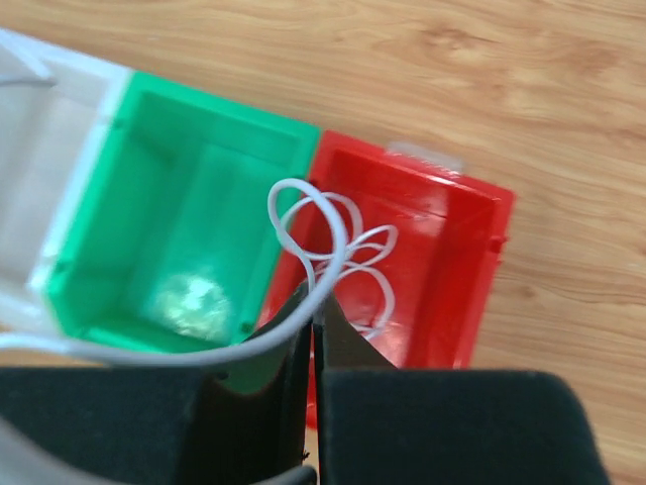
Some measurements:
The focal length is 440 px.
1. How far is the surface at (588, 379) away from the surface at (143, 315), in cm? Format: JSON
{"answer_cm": 33.0}
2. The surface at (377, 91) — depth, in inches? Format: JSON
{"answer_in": 13.4}
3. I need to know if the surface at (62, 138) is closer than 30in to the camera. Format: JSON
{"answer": true}
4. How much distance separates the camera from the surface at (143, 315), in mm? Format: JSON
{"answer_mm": 322}
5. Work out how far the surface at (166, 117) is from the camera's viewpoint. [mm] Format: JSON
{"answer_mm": 294}
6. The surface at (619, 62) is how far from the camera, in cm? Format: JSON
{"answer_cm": 33.6}
